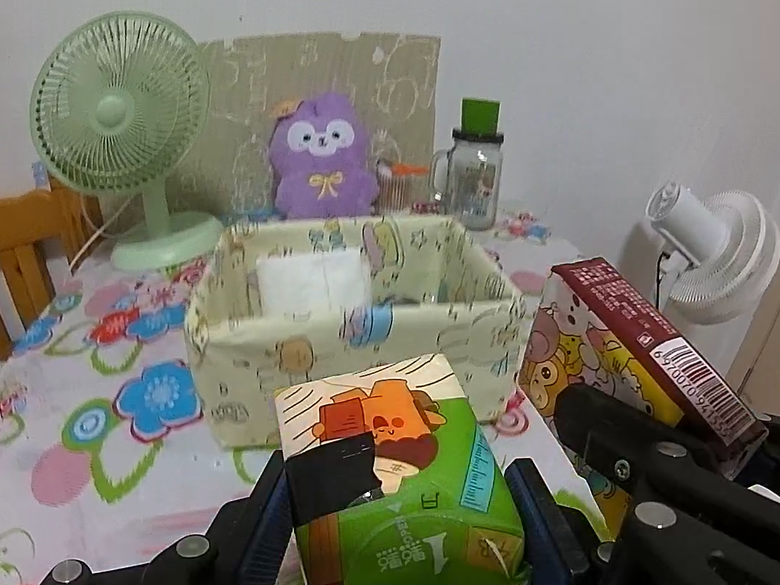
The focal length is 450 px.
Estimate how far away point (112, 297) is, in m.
0.447
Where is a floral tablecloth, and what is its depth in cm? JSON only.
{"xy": [104, 421], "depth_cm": 29.1}
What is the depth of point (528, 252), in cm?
56.8
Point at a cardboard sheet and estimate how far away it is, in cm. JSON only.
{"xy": [322, 79], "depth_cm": 58.4}
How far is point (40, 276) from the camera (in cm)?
59.8
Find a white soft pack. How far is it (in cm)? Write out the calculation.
Location: (311, 279)
Opposite edges: (258, 287), (370, 277)
Apparent span = √((370 - 258)² + (287 - 277)²) = 112 px
Real span ≈ 9.1 cm
Depth = focal length × real span / apparent span = 450 × 9.1 / 112 = 36.6 cm
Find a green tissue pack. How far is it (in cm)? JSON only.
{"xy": [406, 486], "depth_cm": 10.0}
